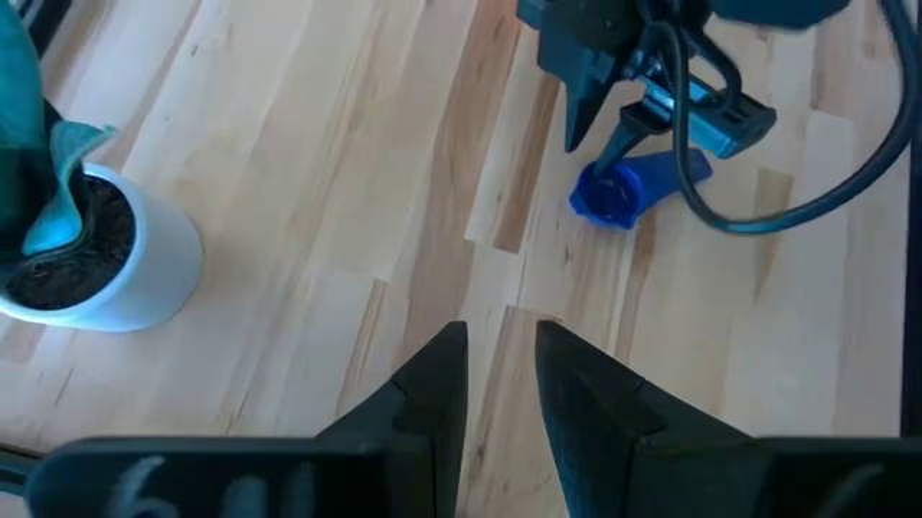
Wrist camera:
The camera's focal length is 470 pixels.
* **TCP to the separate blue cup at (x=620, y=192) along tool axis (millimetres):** 267
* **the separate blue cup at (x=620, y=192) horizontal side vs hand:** right
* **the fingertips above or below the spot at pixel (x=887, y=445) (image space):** above
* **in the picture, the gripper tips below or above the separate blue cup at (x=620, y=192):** below
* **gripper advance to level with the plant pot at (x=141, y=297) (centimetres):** 17
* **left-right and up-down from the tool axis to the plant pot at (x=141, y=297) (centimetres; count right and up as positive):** (-21, -6)
